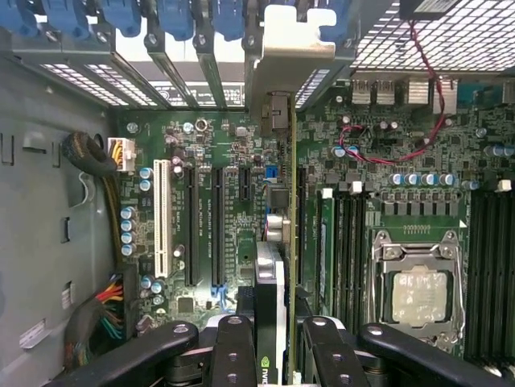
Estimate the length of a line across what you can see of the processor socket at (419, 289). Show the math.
Actual span ≈ 7.6 cm
Opposite edges: (368, 289), (461, 289)
Apparent span = 461 − 368 = 93 px
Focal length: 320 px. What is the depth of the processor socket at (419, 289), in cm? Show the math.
Distance from the camera = focal length × actual span ÷ apparent span = 320 × 7.6 ÷ 93 = 26.2 cm
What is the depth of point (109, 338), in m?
0.21
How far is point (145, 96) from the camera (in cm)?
20.2
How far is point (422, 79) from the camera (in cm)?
21.5
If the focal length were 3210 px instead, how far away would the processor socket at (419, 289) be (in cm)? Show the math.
Distance from the camera = focal length × actual span ÷ apparent span = 3210 × 7.6 ÷ 93 = 262.3 cm
